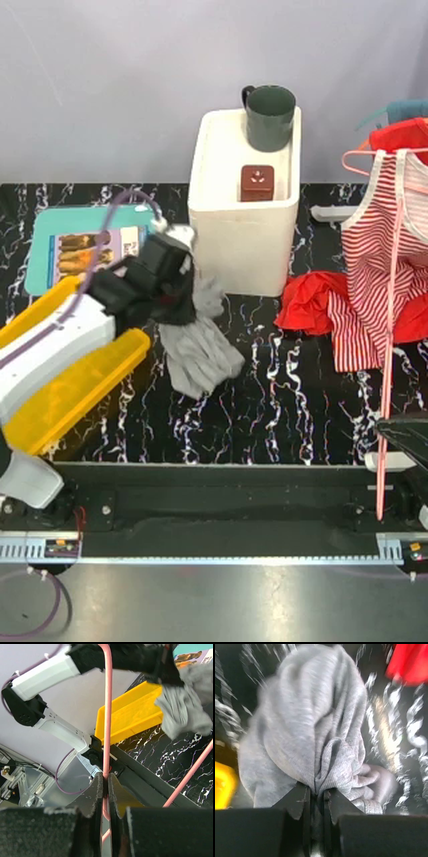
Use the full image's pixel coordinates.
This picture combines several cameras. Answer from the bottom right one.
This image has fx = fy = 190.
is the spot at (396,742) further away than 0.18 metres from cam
yes
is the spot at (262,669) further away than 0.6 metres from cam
no
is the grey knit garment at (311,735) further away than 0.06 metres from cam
yes
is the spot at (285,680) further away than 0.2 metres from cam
no
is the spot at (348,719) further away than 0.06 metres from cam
yes
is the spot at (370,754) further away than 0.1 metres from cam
yes
